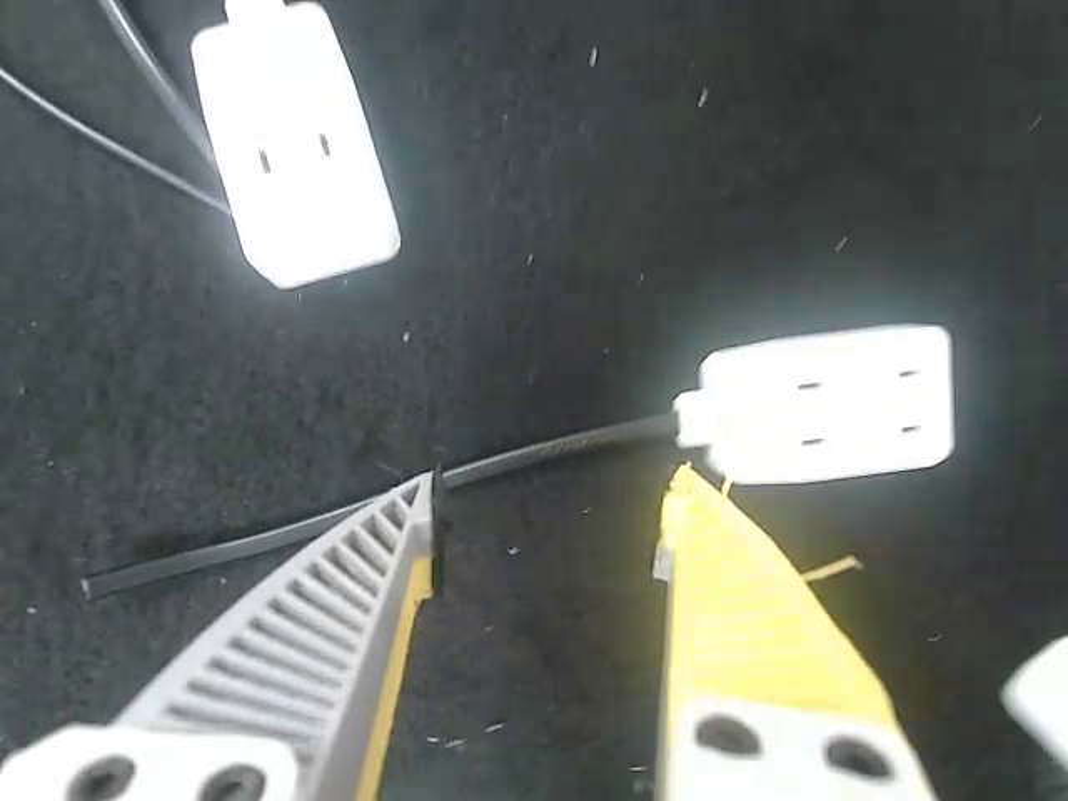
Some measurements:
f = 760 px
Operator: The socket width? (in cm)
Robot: about 3.2 cm
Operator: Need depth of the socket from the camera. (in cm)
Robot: about 16.2 cm
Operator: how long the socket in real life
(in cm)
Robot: about 5.9 cm
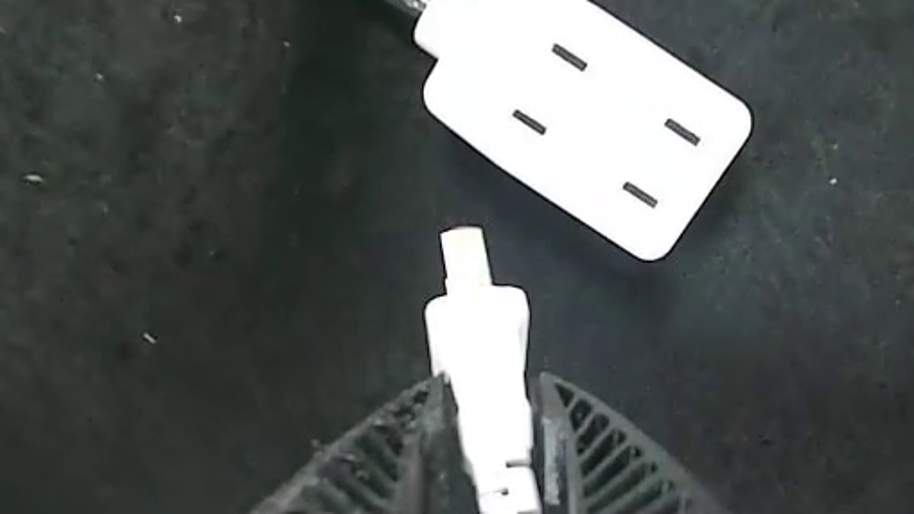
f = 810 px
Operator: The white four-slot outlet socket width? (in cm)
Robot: about 3.0 cm
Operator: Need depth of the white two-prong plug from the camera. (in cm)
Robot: about 12.3 cm
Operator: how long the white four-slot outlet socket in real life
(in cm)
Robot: about 5.5 cm
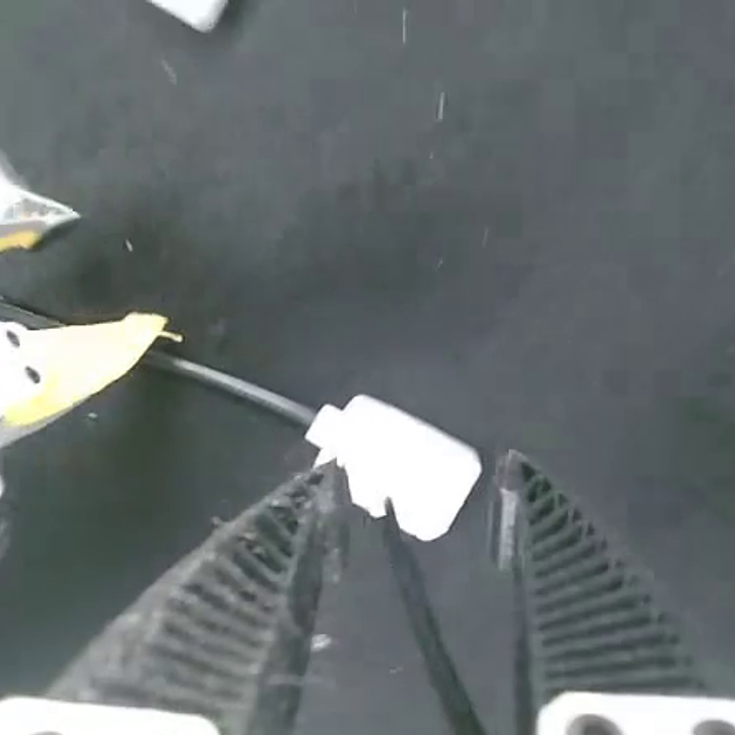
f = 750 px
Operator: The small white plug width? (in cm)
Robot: about 3.7 cm
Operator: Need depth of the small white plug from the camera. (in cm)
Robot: about 25.7 cm
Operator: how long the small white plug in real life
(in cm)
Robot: about 6.0 cm
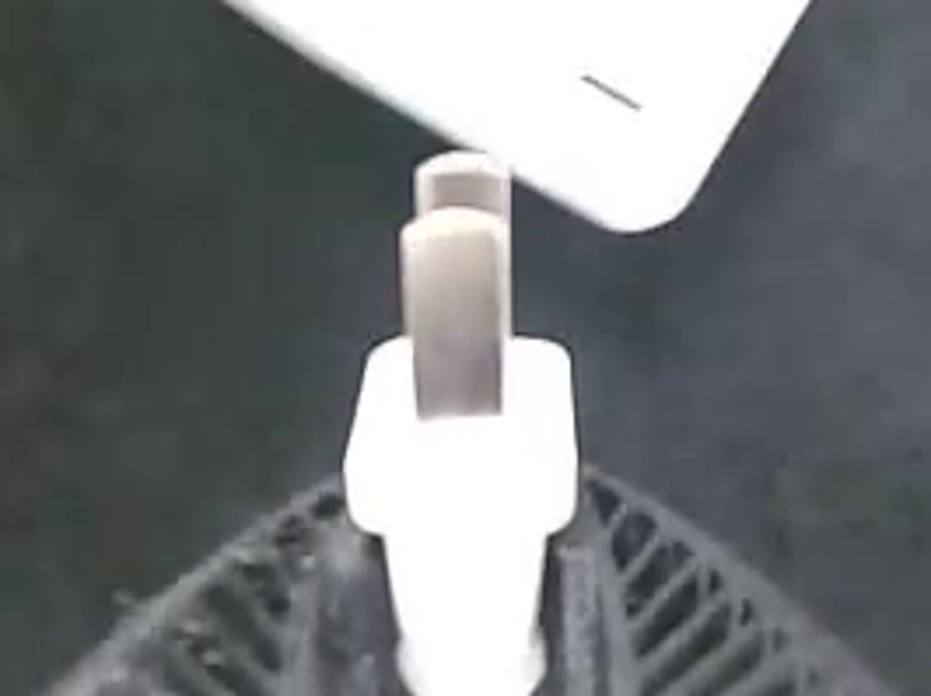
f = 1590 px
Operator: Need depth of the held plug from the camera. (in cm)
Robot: about 11.4 cm
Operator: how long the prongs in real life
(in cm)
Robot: about 1.9 cm
